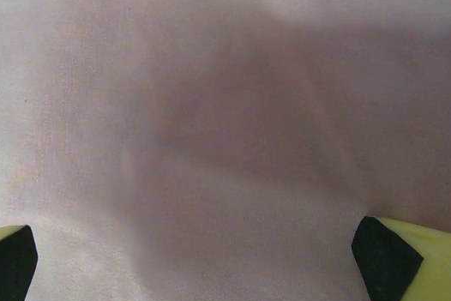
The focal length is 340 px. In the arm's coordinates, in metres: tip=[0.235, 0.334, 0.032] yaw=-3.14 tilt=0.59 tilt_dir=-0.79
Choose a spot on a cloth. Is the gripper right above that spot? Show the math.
Cloth: at (187, 89)
Spot straight below the gripper: (221, 216)
Offset right in the picture ≈ -0.011 m
Offset up in the picture ≈ 0.042 m
Picture right, in the arm's axes = (cos(yaw), sin(yaw)) = (cos(-3.14), sin(-3.14)) = (-1.000, -0.002)
Picture up, in the arm's axes = (-sin(yaw), cos(yaw)) = (0.002, -1.000)
Move = offset right · picture right + offset up · picture up = -0.011 · (-1.000, -0.002) + 0.042 · (0.002, -1.000) = (0.011, -0.042) m
Goal = tip + move = (0.235, 0.334) + (0.011, -0.042) = (0.246, 0.292) m
Length of the move = √(0.011² + (-0.042)²) = 0.043 m
Lined up (within 0.02 m)? 0.043 ≥ 0.02, so no
